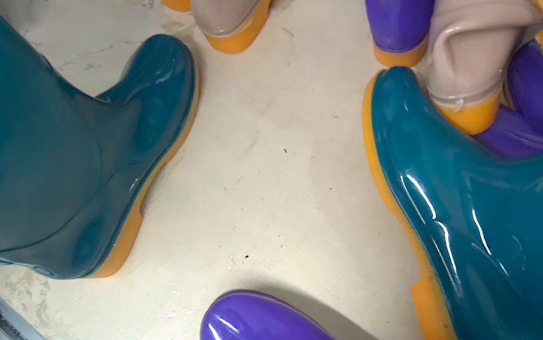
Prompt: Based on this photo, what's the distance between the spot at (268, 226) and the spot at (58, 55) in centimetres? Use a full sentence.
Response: The actual distance between the spot at (268, 226) and the spot at (58, 55) is close to 34.5cm.

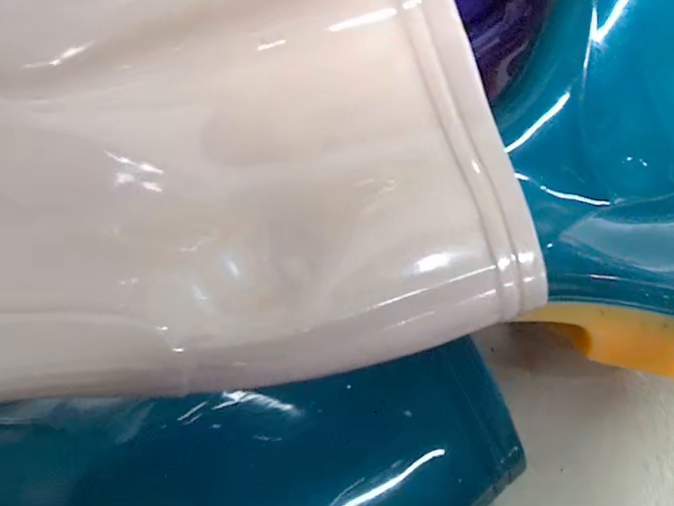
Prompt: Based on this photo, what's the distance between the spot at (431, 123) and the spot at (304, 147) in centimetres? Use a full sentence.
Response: The actual distance between the spot at (431, 123) and the spot at (304, 147) is close to 4.2cm.

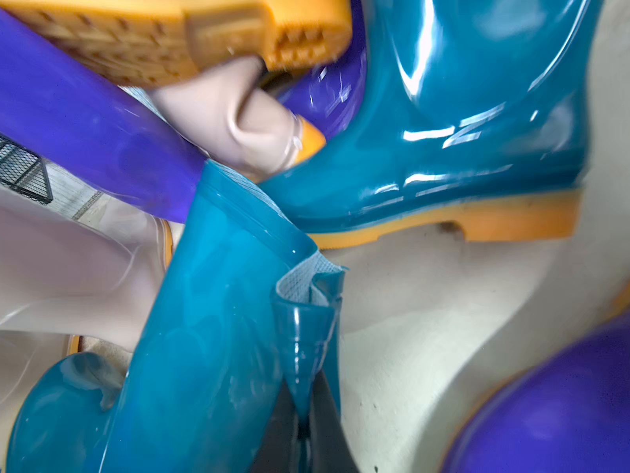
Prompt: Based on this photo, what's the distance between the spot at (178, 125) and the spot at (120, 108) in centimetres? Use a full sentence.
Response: The actual distance between the spot at (178, 125) and the spot at (120, 108) is close to 4.8cm.

